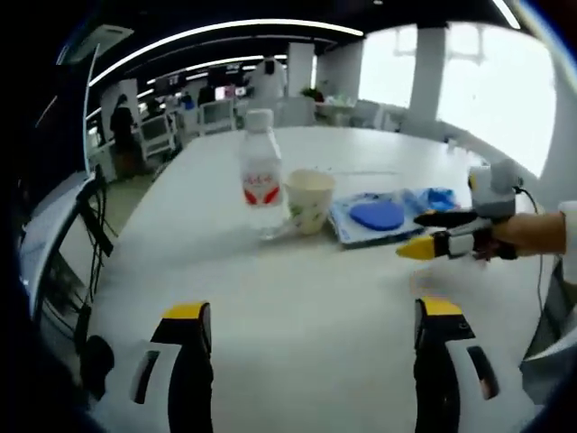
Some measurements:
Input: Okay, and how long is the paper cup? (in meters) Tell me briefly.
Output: I'd put the paper cup at 0.093m.
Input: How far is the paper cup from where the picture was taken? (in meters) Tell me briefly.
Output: Depth: 0.247m.
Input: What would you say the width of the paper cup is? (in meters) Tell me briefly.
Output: Something like 0.056m.
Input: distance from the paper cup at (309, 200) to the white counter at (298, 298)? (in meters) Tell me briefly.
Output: Straight line: 0.122m.
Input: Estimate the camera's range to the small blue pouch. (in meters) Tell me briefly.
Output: Depth: 0.377m.
